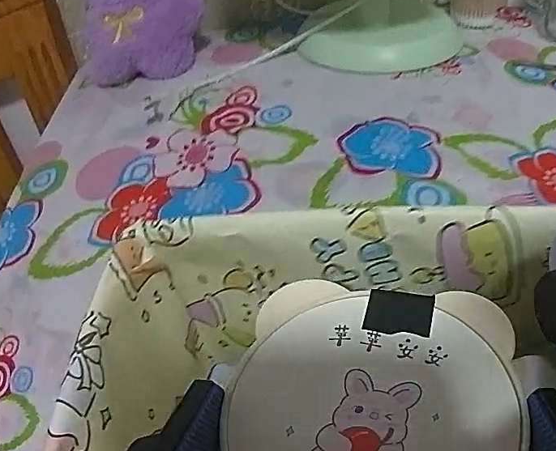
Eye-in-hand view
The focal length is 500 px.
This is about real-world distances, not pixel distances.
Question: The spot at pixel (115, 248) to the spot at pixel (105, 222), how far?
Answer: Approx. 7.3 inches

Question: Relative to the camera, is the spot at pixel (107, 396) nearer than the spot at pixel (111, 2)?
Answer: Yes

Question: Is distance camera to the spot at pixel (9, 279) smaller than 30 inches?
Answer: Yes

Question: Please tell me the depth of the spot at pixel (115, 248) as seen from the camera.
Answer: Approx. 6.8 inches

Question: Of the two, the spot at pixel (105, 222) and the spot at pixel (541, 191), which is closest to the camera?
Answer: The spot at pixel (541, 191)

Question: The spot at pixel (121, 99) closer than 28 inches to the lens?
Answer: Yes

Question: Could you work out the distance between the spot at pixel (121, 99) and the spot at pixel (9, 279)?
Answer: Approx. 9.2 inches

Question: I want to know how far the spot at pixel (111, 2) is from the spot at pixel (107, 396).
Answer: Approx. 16.7 inches

